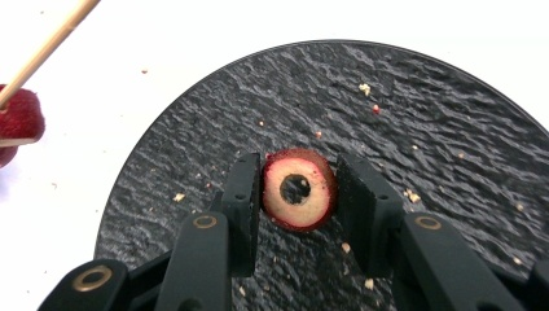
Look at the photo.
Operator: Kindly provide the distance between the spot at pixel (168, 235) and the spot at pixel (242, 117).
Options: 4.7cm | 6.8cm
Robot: 6.8cm
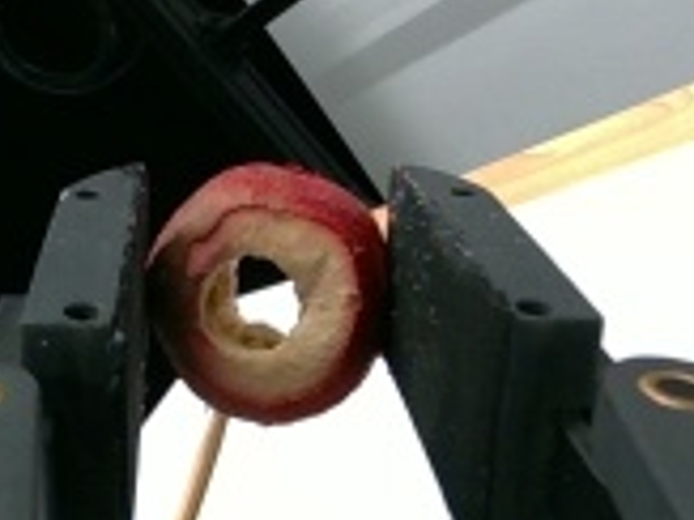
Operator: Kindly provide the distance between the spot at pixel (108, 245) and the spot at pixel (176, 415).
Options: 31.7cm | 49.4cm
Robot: 49.4cm
